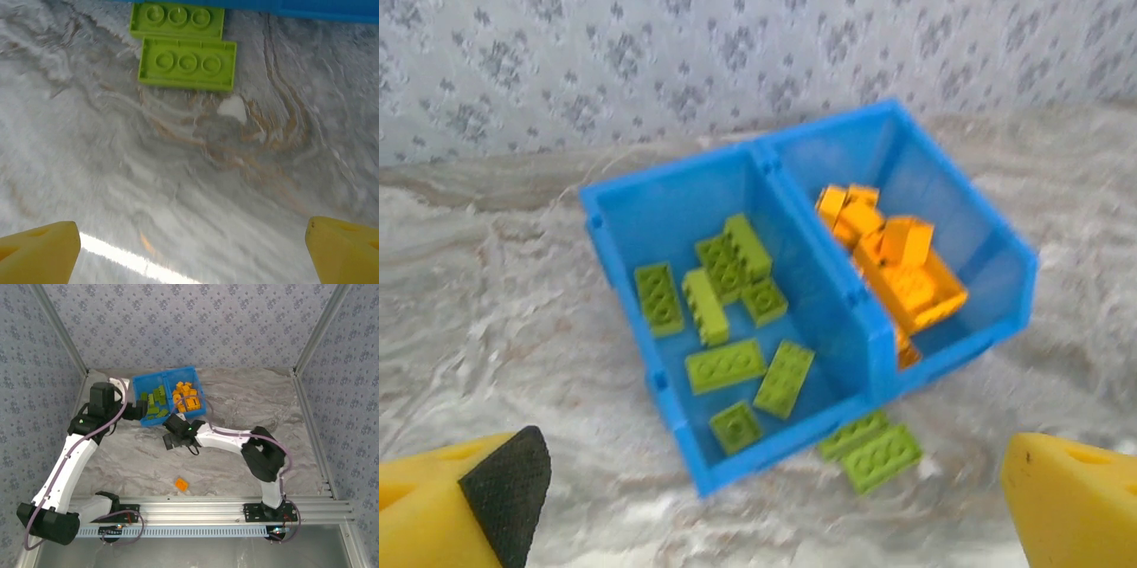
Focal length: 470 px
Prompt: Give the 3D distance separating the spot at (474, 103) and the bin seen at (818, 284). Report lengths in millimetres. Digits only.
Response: 404

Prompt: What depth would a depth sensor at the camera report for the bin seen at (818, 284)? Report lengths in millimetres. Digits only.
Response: 362

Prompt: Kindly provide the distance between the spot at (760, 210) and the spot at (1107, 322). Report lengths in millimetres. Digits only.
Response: 374

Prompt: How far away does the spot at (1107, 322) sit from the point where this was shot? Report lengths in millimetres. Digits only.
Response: 471

